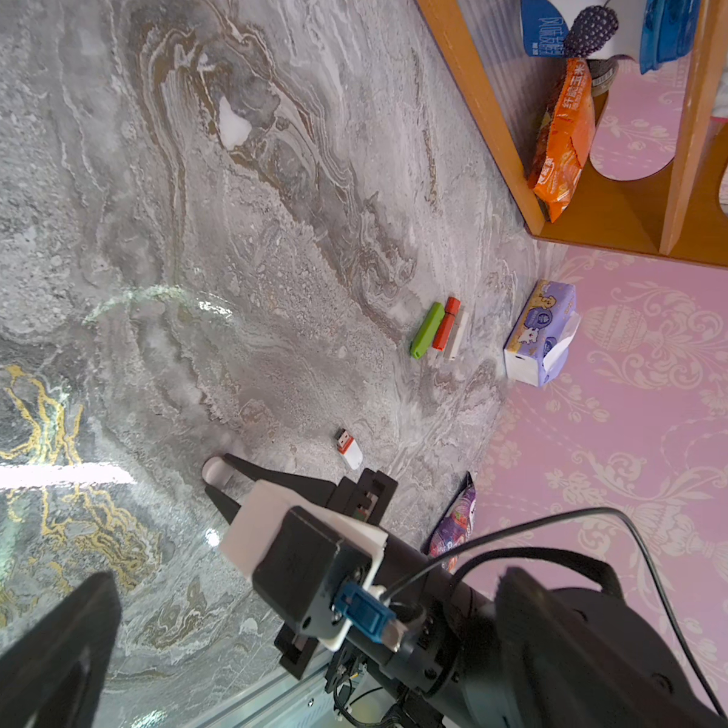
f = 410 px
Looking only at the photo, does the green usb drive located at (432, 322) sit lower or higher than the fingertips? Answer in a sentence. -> The green usb drive located at (432, 322) is higher in the photo.
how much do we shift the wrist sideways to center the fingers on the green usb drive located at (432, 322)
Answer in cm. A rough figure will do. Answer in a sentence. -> To line the gripper up with the green usb drive located at (432, 322), it needs to move 13 cm right.
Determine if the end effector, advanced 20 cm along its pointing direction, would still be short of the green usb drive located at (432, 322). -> Yes
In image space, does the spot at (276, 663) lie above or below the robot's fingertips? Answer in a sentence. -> In the camera image, the spot at (276, 663) is below the robot's fingertips.
